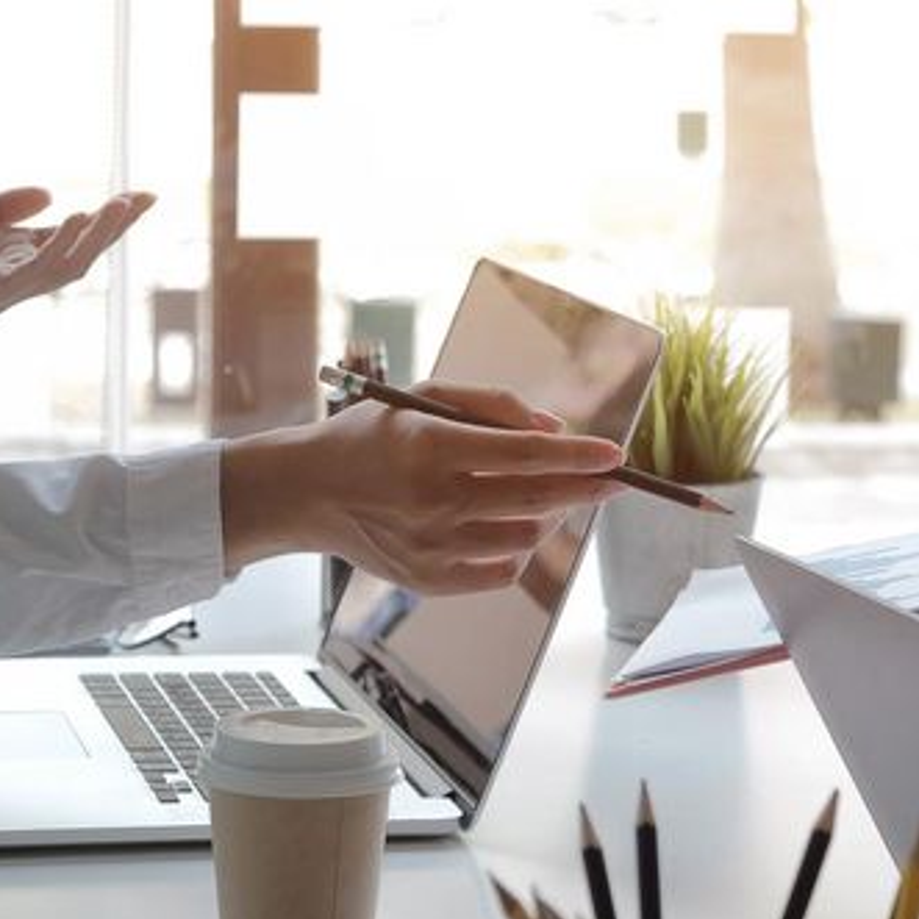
At what distance from the camera does the pencil at (x=473, y=420) appear (m)? Round it. Use a full sentence.
=> In camera coordinates, the pencil at (x=473, y=420) has a depth of 1.6 metres.
Which one's further back, pixel (x=56, y=23) or the laptop keyboard at (x=176, y=717)? Use a full sentence.
=> Of pixel (x=56, y=23) and the laptop keyboard at (x=176, y=717), the one sitting further away is pixel (x=56, y=23).
Depth estimate for pixel (x=440, y=820), please. Use m. Round it. Use a full sentence.
=> The distance between the lens and pixel (x=440, y=820) is 1.6 metres.
Is distance camera to pixel (x=695, y=451) smaller than 5 metres? True or false?
=> true
Give me the depth of pixel (x=123, y=490). Use m. Round it. Use a full sentence.
=> Pixel (x=123, y=490) is at a depth of 1.6 metres.
Estimate the distance that separates the laptop keyboard at (x=176, y=717) and the pencil at (x=473, y=420). Use m. Round it. Use a full sentence.
=> Taking depth into account, the laptop keyboard at (x=176, y=717) and the pencil at (x=473, y=420) are 0.3 metres apart.
If you stretched a string from pixel (x=695, y=451) straight to pixel (x=56, y=23), how long would it be (m)? Round it. Use a full sentence.
=> The distance separating pixel (x=695, y=451) and pixel (x=56, y=23) is roughly 0.8 metres.
